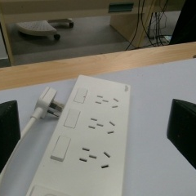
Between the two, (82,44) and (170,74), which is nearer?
(170,74)

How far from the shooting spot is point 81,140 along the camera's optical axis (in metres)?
0.203

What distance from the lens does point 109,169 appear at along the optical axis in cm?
18.4

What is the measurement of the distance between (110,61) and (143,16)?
1322mm

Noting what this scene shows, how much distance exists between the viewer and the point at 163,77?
35.8 cm

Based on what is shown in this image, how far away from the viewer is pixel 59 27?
6.200 ft

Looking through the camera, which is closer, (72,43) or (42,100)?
(42,100)

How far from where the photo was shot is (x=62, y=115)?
22.5cm

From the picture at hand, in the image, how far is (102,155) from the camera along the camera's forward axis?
194mm

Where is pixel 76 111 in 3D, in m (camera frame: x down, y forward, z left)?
(0.018, 0.232, 0.029)

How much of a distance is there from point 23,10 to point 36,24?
0.547 meters

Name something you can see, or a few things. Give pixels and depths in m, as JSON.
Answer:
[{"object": "power strip", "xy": [89, 135], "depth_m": 0.210}]

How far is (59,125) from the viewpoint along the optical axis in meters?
0.213

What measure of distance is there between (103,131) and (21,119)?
0.118 m

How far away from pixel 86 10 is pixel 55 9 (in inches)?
9.24

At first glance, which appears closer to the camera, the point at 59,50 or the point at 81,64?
the point at 81,64

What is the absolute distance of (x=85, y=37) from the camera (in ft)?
5.872

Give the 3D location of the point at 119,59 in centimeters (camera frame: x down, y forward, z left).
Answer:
(-9.1, 42.7, -4.9)
